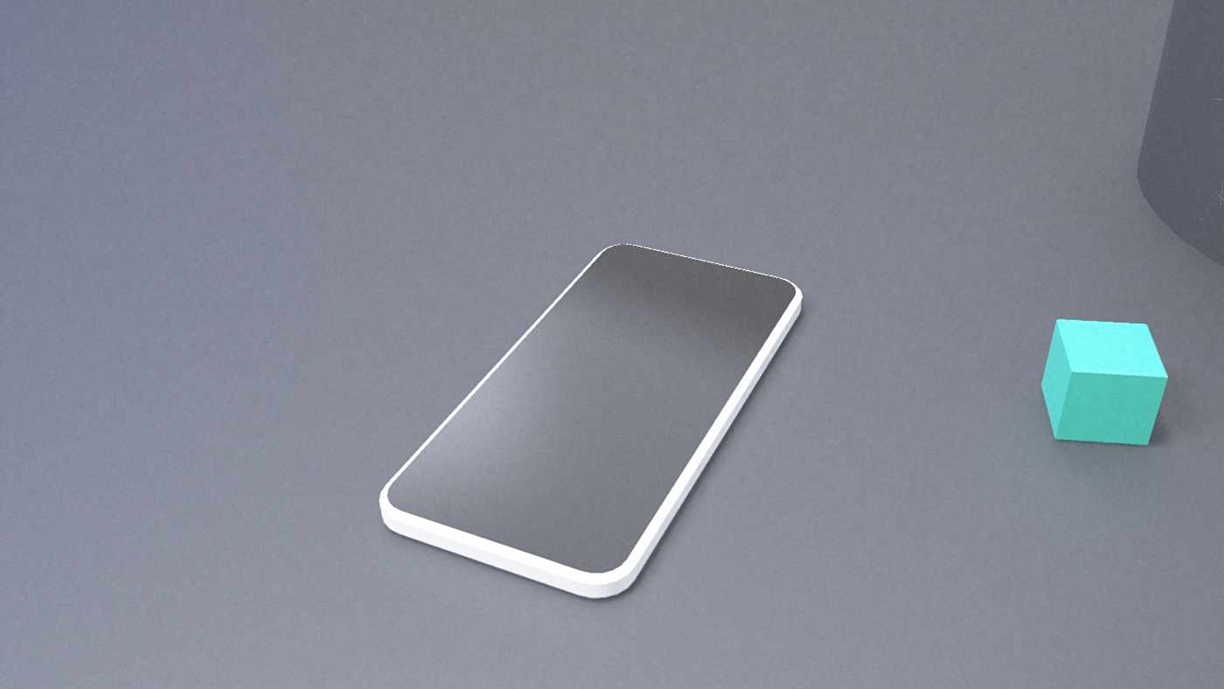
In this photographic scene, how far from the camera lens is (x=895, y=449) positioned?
37.0 cm

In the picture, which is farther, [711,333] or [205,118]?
[205,118]

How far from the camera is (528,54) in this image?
2.048 feet

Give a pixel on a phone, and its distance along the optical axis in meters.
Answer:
(596, 421), 0.370 meters

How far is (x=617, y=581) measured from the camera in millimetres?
320

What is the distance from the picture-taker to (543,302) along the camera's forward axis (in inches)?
17.27

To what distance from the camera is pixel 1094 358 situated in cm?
36.1

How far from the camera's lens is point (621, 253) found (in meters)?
0.449

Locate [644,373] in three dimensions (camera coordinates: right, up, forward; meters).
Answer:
(0.010, -0.009, 0.389)

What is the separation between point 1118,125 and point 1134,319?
0.519ft

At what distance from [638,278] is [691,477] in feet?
0.339

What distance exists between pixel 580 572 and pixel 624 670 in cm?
2.9

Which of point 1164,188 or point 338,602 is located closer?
point 338,602

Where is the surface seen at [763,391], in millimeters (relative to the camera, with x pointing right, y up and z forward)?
(48, -15, 394)

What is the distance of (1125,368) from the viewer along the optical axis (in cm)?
35.7

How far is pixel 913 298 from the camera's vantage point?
0.437m

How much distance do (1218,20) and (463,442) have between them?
11.66 inches
